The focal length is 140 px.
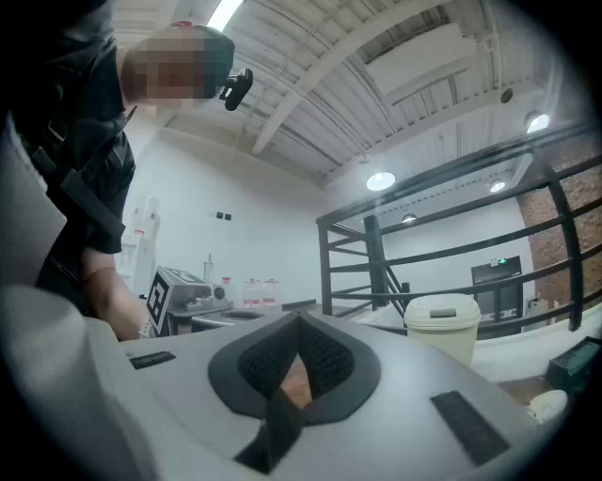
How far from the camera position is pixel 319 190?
3.677m

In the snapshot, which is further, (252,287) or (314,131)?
(314,131)

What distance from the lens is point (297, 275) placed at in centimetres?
260.6

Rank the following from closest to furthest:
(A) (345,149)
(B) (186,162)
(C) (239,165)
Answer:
(B) (186,162)
(C) (239,165)
(A) (345,149)

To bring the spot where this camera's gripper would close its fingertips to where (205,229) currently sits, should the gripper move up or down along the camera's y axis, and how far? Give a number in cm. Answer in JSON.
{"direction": "up", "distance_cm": 18.0}

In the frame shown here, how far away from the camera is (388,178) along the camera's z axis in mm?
2329

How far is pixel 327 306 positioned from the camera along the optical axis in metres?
1.010

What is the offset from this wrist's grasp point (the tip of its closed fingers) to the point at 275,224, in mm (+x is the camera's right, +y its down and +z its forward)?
(-461, -318, 2489)

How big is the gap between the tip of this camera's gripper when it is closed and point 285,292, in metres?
2.442

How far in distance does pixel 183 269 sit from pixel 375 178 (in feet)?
11.509

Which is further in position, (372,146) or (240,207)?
(372,146)

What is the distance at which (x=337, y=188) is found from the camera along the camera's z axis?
393.0cm

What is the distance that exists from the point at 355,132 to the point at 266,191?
2252 mm

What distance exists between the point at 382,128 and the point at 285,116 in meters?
2.077

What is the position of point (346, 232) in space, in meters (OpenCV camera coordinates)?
(0.469, -0.060, 1.403)

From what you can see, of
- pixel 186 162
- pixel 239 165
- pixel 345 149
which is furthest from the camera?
pixel 345 149

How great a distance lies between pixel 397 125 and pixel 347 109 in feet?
3.983

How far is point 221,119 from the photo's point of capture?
2043 mm

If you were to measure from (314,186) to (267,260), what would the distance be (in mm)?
2342

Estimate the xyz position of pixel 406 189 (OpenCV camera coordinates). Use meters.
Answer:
(0.646, -0.299, 0.722)

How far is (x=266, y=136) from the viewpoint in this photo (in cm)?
226.0

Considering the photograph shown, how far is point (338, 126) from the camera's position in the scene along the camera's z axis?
233.3cm

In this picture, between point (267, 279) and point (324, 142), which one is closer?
point (267, 279)

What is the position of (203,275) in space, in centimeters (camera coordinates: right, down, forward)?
(-132.2, 51.2, 169.5)

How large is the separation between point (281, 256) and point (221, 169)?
1.903 m

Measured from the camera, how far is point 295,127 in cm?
247.1

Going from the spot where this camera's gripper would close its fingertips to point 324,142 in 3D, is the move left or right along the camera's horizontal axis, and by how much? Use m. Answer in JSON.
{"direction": "right", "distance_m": 0.562}
